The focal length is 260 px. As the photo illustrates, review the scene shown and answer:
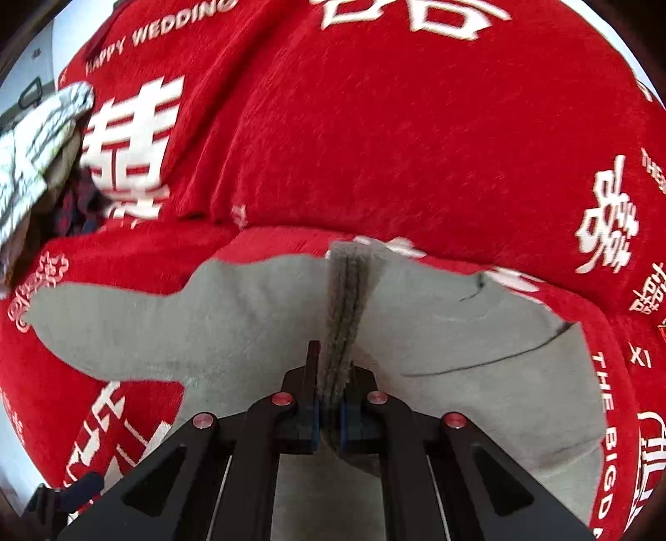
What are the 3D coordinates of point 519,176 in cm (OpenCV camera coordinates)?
(22.6, -12.6, 21.7)

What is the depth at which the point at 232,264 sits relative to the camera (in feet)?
0.915

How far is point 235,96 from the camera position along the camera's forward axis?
0.890ft

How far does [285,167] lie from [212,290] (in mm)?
176

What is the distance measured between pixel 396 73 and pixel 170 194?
15.58 inches

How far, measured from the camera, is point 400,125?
0.758 feet

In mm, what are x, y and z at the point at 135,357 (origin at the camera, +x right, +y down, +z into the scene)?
(-192, 73, 197)

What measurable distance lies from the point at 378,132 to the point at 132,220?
1.430ft

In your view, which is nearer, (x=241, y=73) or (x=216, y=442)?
(x=216, y=442)

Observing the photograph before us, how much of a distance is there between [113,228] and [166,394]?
359 millimetres

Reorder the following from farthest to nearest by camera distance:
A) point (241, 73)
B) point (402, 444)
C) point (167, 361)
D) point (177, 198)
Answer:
point (177, 198) > point (241, 73) > point (167, 361) > point (402, 444)

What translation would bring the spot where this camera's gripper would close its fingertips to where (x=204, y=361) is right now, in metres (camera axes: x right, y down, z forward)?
(-0.103, 0.028, 0.060)

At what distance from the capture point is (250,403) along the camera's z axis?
172 mm

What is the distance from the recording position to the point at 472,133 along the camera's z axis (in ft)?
0.696

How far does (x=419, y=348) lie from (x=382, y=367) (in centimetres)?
4.1

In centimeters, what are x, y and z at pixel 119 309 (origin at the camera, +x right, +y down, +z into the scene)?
(-26.2, 3.2, 24.5)

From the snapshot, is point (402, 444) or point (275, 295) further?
point (275, 295)

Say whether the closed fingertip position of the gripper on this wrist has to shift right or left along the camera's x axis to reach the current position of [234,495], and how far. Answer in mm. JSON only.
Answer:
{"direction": "left", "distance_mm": 22}

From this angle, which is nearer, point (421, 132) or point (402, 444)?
point (402, 444)

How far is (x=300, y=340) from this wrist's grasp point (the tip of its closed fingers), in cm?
9.3

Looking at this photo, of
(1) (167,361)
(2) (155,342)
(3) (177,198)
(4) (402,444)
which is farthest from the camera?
(3) (177,198)

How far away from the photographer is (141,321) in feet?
0.797

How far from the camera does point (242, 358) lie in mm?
200

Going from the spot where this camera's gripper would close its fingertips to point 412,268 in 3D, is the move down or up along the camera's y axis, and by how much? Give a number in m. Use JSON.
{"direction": "up", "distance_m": 0.055}

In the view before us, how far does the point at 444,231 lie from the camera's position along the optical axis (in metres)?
0.295

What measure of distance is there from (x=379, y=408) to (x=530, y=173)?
1.028ft

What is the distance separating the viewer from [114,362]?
0.639ft
